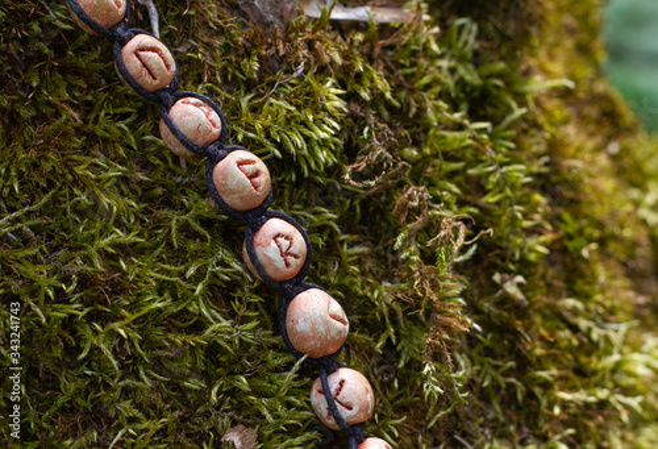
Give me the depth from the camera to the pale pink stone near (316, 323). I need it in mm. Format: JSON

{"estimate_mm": 94}

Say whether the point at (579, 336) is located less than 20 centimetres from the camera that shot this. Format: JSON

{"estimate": true}

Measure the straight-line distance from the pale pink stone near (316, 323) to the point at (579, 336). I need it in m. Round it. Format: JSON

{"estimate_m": 0.07}

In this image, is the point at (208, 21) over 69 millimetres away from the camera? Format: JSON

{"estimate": true}

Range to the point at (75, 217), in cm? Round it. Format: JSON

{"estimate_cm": 10}

